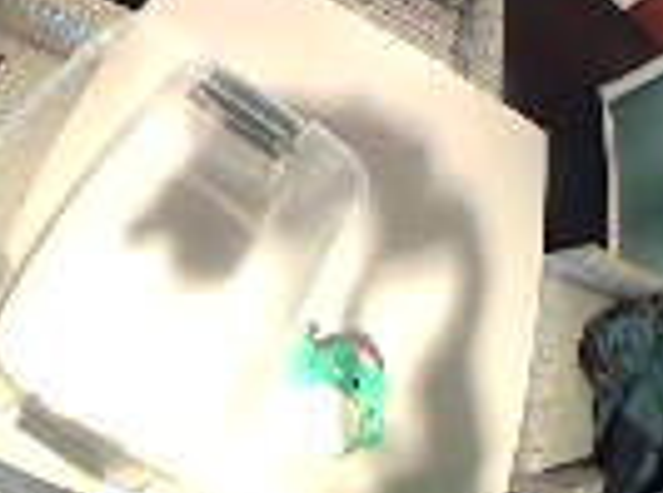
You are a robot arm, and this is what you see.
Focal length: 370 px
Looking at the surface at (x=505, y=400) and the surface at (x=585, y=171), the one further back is the surface at (x=585, y=171).
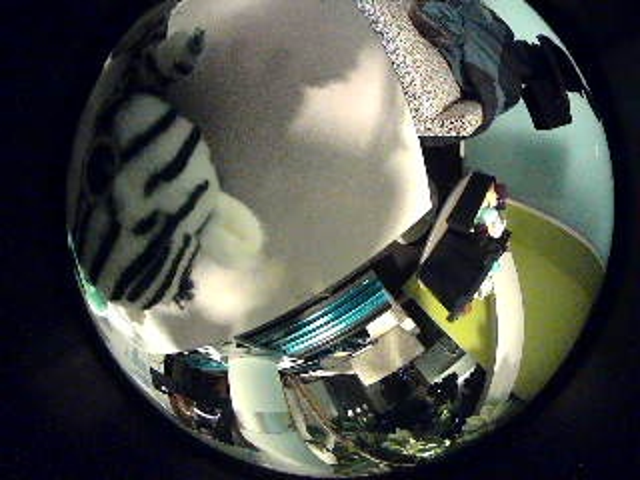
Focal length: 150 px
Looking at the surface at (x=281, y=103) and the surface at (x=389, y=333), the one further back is the surface at (x=389, y=333).
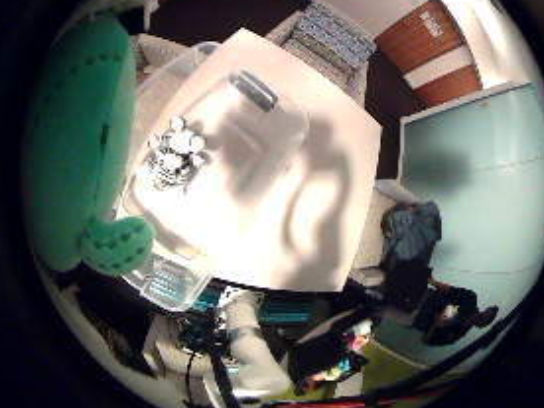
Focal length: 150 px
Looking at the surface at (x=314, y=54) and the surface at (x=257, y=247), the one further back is the surface at (x=314, y=54).
